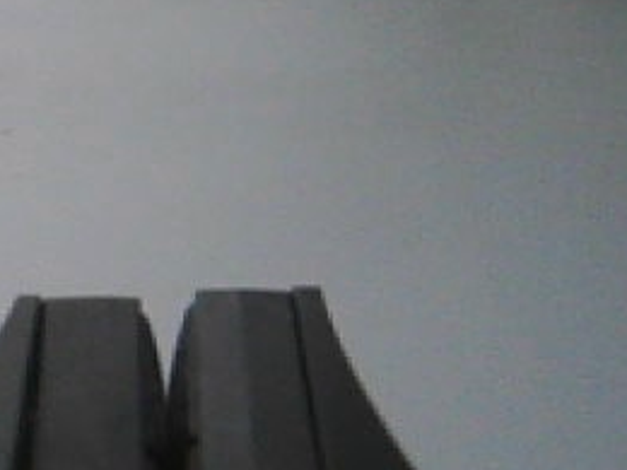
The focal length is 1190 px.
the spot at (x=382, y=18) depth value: 114.5 inches.
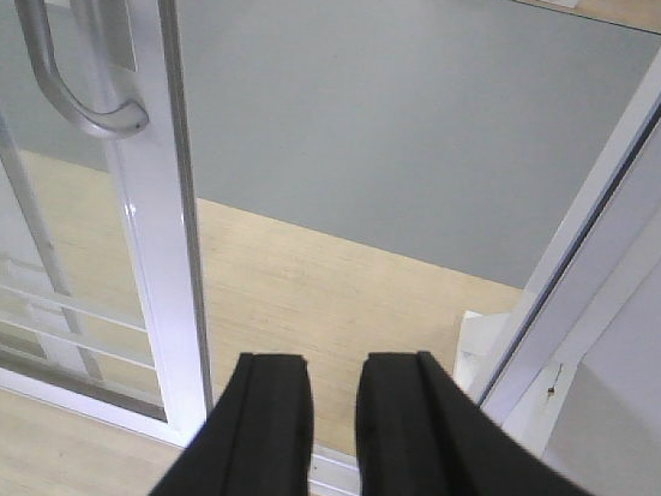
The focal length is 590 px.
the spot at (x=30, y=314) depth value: 36.7 inches.
